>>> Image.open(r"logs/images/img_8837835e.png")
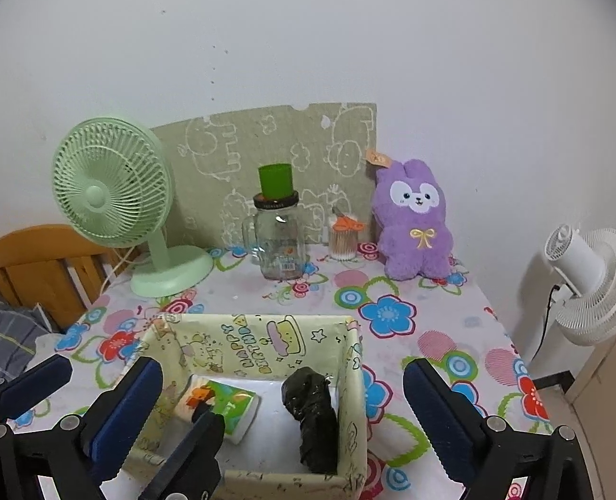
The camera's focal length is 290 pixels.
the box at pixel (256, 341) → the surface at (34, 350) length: 81.4 centimetres.
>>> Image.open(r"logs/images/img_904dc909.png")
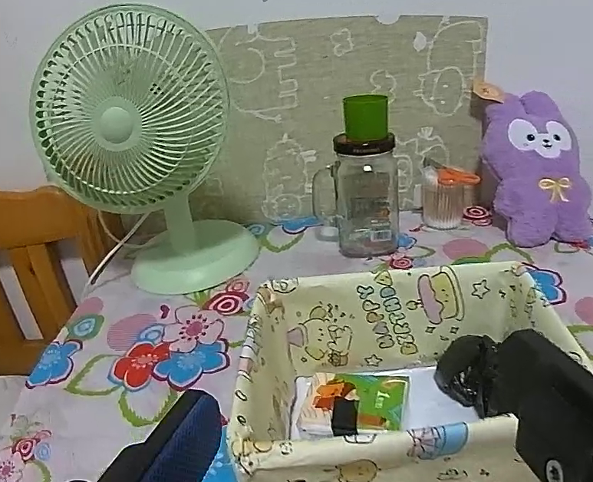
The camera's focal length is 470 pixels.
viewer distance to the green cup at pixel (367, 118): 50.6 centimetres.
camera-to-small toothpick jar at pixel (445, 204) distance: 59.5 centimetres.
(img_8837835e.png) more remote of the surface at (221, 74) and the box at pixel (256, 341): The surface at (221, 74).
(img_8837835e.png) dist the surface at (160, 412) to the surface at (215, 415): 18.8 centimetres.
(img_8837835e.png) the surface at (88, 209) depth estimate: 33.6 centimetres.
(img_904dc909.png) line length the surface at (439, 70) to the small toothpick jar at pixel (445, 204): 18.8 centimetres.
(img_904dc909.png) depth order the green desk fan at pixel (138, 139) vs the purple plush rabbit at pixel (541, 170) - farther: The purple plush rabbit.
